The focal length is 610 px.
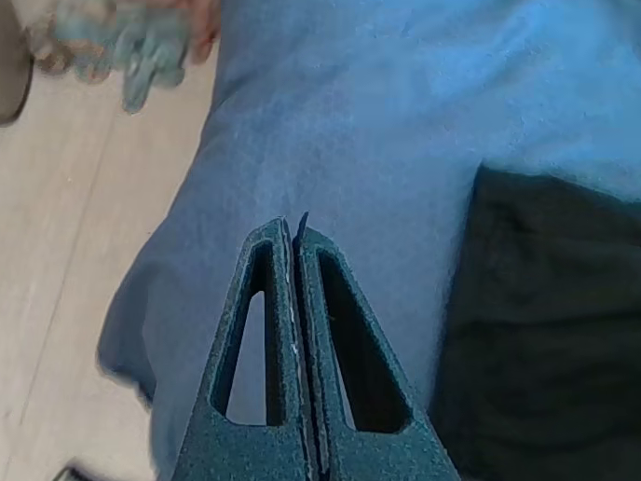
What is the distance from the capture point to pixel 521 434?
334 millimetres

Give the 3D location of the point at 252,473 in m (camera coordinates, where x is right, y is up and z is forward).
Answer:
(-0.009, -0.030, 0.077)

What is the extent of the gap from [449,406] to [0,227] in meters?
0.91

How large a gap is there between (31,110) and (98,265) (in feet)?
1.30

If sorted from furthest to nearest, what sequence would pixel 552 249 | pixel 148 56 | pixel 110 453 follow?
1. pixel 148 56
2. pixel 110 453
3. pixel 552 249

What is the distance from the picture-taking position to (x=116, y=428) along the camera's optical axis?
85.3 cm

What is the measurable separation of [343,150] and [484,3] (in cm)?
14.6

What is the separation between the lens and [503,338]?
0.32m

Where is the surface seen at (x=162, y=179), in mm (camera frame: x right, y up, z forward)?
(-290, 111, 1076)

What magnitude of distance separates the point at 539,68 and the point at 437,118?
0.242 ft

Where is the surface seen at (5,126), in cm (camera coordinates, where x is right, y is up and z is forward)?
(-61.3, 22.3, 110.5)

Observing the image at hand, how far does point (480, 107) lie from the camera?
0.36 m

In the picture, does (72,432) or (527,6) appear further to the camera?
(72,432)

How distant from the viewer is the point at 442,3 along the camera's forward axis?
0.40 meters

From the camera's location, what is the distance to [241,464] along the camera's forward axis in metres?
0.08

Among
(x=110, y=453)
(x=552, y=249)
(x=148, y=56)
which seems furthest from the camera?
(x=148, y=56)

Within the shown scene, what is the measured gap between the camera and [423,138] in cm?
34.9

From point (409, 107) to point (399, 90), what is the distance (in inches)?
0.49

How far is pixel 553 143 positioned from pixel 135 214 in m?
0.82

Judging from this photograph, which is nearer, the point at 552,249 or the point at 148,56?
the point at 552,249

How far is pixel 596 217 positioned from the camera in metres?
0.32

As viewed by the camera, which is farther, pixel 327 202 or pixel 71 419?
pixel 71 419

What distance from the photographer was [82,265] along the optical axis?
967 mm
